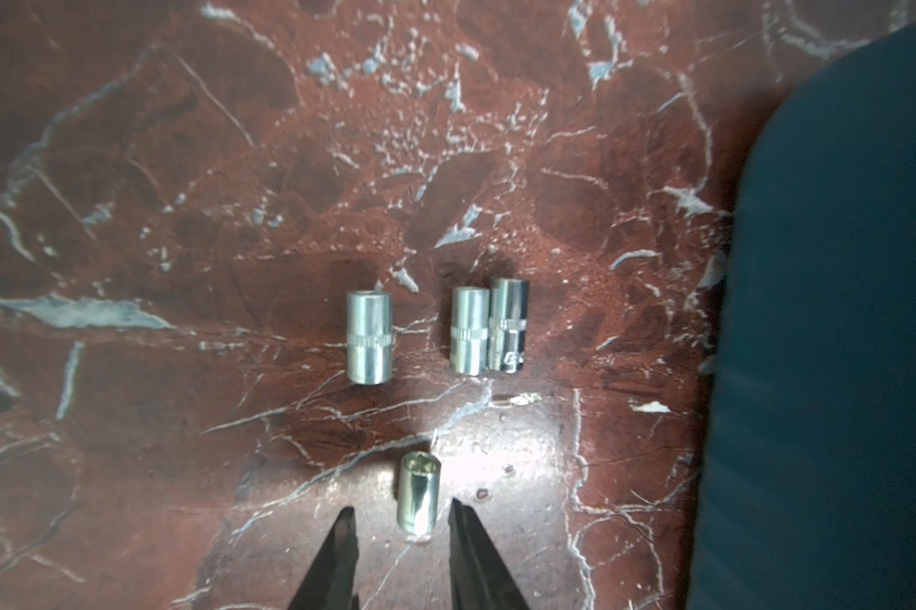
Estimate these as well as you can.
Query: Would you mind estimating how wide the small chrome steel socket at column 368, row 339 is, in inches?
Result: 0.5 in
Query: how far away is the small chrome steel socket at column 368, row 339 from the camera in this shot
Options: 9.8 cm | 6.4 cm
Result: 9.8 cm
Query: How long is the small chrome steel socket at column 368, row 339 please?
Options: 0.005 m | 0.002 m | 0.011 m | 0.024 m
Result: 0.024 m
